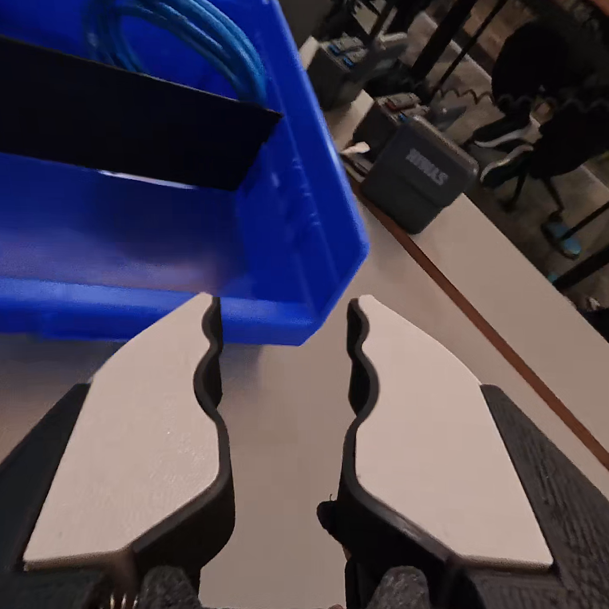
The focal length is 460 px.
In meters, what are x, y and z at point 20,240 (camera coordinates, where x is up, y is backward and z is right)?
(0.036, -0.258, -0.162)

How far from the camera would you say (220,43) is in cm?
27.9

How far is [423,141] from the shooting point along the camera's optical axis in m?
0.392

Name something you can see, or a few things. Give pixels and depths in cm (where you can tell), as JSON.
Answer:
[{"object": "black divider", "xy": [90, 113], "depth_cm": 27.7}, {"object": "dark box", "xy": [416, 172], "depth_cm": 40.7}, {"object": "coiled blue cable", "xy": [179, 29]}]

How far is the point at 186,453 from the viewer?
0.076 metres

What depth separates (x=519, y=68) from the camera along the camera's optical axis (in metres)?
2.065

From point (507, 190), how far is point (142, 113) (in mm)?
2573

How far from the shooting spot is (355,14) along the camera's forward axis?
8.402 feet

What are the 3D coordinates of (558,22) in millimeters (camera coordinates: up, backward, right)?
(808, -1402, 726)

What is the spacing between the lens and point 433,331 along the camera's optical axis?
15.40 inches

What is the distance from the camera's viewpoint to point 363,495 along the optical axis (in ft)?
0.230

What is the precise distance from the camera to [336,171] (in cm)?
26.5
